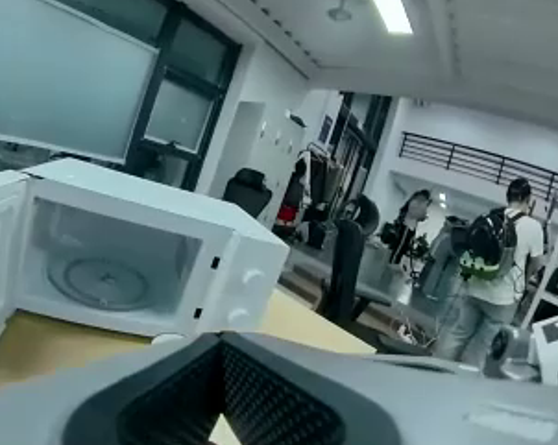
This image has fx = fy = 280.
Estimate the distance that separates the microwave at pixel x=146, y=259 and point x=139, y=143. A rough figure will do.

~2.3 metres

Estimate the distance that separates point x=291, y=0 and point x=364, y=109. A rough figure will do.

~3.3 metres

Estimate the distance that separates point x=133, y=120 and point x=174, y=50. A rough figure will do.

~0.9 metres

